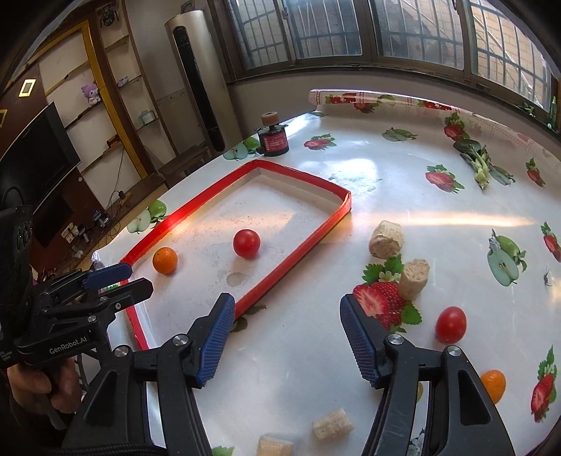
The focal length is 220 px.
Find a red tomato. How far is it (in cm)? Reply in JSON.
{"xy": [246, 239], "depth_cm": 23.9}
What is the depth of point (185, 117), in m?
1.71
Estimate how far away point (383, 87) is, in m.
0.96
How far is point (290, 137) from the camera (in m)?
0.49
